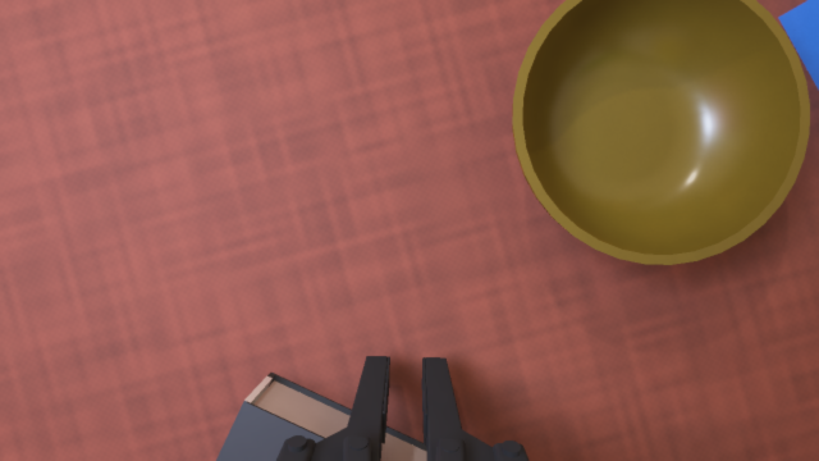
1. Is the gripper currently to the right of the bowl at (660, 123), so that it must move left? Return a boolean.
false
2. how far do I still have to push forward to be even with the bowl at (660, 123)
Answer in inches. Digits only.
1.2
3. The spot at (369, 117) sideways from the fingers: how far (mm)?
13 left
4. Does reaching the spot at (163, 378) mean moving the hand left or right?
left
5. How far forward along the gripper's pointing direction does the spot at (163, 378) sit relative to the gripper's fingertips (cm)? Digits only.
0.7
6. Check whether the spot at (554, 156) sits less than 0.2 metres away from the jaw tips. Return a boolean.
true
